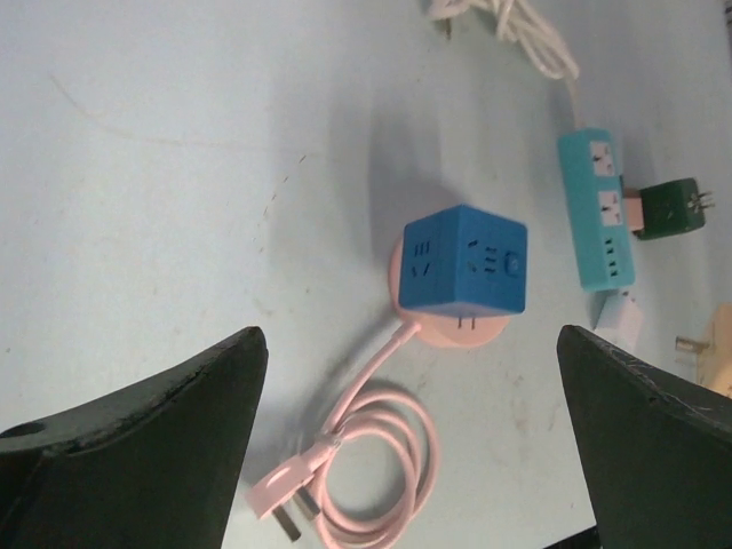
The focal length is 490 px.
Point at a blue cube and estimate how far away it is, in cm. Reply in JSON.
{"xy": [464, 261], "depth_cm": 28.4}
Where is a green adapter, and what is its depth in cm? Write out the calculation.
Position in the image: (673, 206)
Edge pixels: (665, 182), (676, 234)
Apparent span = sqrt((676 - 665)^2 + (234 - 182)^2) = 53 px
Real span ≈ 5.7 cm
Distance from the camera = focal length * real span / apparent span = 490 * 5.7 / 53 = 52.7 cm
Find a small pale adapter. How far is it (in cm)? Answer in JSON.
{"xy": [618, 315], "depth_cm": 47.9}
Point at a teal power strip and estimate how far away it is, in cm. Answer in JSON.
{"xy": [595, 206], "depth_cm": 46.9}
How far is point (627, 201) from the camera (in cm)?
50.8
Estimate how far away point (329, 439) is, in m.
0.30
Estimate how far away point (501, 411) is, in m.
0.41
